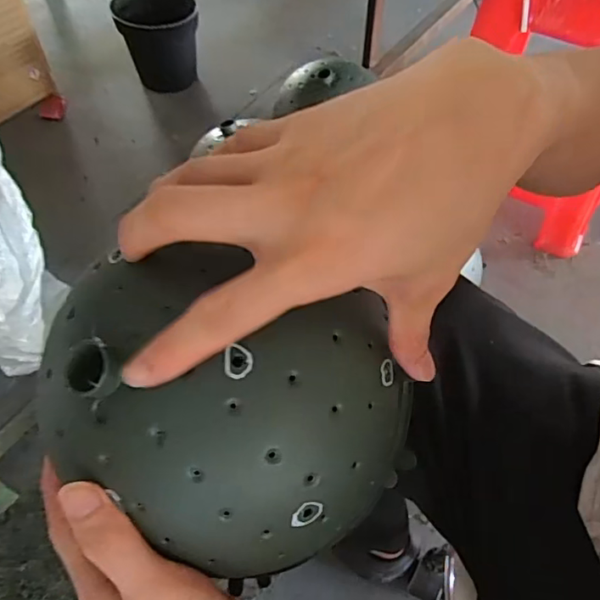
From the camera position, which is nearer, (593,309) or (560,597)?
(560,597)

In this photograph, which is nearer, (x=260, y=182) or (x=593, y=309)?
(x=260, y=182)

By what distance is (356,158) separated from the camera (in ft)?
0.656

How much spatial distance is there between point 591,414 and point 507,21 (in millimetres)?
755

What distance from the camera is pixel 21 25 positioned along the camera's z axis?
1.358 meters

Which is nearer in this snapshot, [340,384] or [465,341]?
[340,384]

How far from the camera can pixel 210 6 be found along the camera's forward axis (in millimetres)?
1869

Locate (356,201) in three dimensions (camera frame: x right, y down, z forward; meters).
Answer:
(0.022, -0.035, 0.197)

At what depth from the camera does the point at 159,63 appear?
1.378 metres

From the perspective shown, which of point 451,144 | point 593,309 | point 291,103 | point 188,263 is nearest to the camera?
point 451,144

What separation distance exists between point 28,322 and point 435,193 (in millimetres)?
620

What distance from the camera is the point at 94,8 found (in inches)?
69.04

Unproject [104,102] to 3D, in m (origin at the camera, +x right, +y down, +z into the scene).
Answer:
(-0.455, -0.468, 1.405)

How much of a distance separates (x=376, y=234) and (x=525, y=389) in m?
0.243

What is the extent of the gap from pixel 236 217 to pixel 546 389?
282 millimetres

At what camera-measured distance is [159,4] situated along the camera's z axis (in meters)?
1.373

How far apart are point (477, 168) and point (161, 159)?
118.1 cm

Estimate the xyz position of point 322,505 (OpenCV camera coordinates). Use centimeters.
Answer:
(1.2, 9.6, 24.2)

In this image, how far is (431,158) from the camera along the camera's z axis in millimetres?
191

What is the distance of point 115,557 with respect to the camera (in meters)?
0.227

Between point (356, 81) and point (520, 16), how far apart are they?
29.3cm

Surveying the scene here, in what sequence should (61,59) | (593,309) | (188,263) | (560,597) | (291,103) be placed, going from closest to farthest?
(188,263)
(560,597)
(291,103)
(593,309)
(61,59)

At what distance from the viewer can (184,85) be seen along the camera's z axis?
55.76 inches
